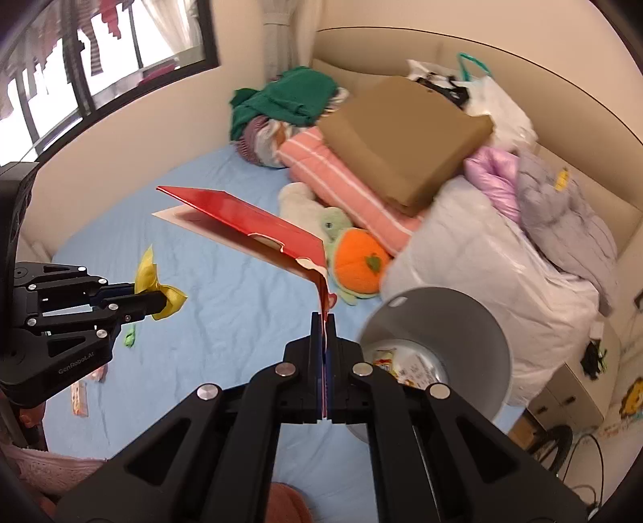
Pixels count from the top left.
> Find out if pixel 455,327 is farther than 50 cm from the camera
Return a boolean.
False
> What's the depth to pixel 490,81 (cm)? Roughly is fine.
42 cm.
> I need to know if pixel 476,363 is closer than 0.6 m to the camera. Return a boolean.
True
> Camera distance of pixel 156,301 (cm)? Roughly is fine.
15 cm.
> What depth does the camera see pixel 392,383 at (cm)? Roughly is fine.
7 cm.
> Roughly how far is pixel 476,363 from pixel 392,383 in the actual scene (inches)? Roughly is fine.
14 in.
